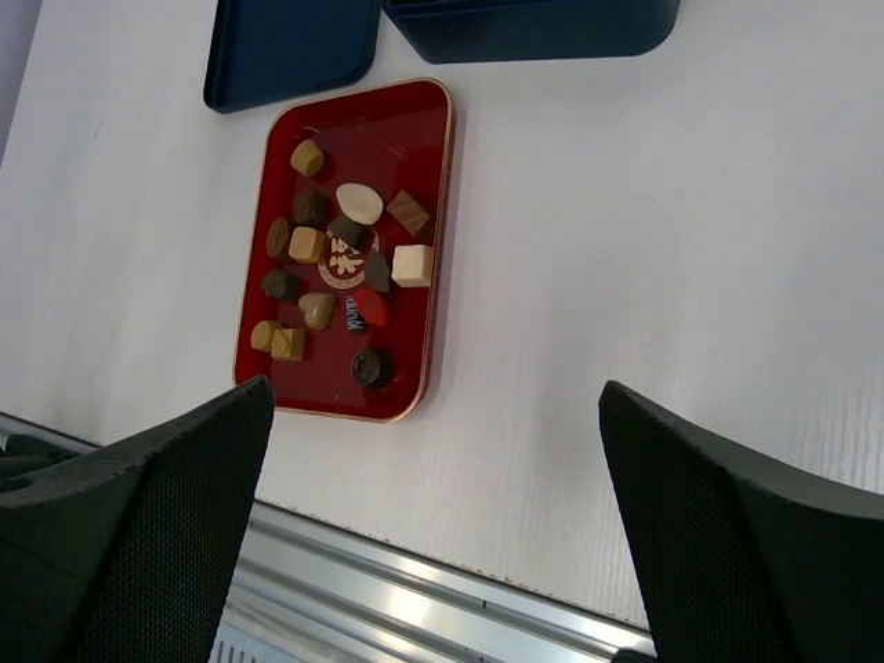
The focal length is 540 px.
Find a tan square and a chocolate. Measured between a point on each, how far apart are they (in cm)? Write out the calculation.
Tan square: pixel (308, 242), depth: about 40.6 cm
Chocolate: pixel (281, 283), depth: about 40.7 cm
Gap across the image: about 3.8 cm
Depth gap = 40.7 - 40.6 = 0.1 cm
Distance = sqrt(gap across the image^2 + depth gap^2) = sqrt(3.8^2 + 0.1^2) = 3.8 cm
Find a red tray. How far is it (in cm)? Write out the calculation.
Location: (384, 137)
Edge pixels: (325, 413), (367, 91)
Size in the image = sqrt((367 - 325)^2 + (413 - 91)^2) = 325 px
Real size: about 23.9 cm
Distance = focal length * real size / size in the image = 540 * 23.9 / 325 = 39.7 cm
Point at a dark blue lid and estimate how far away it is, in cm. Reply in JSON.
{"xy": [278, 49], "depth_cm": 47.8}
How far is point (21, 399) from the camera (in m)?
0.57
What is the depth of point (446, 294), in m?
0.36
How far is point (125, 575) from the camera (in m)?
0.08
